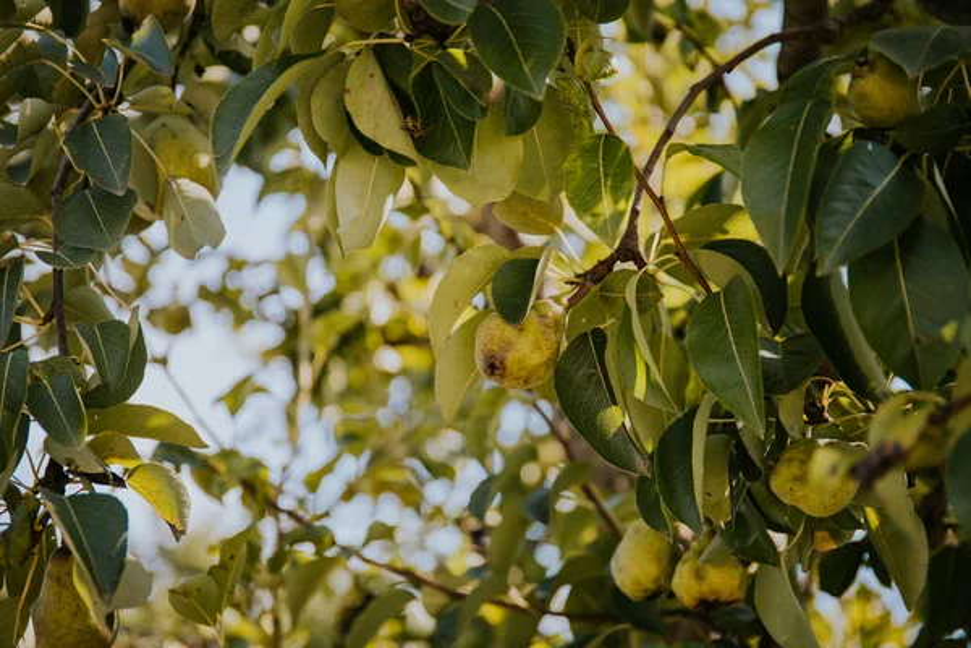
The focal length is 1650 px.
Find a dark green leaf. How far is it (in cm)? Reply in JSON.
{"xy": [913, 302], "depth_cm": 77.0}
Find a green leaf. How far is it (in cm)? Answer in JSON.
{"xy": [784, 174], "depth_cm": 79.0}
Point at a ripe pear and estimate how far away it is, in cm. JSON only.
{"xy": [520, 347], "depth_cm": 89.4}
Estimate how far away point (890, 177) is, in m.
0.780
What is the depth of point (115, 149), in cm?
96.6
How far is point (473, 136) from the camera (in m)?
0.920
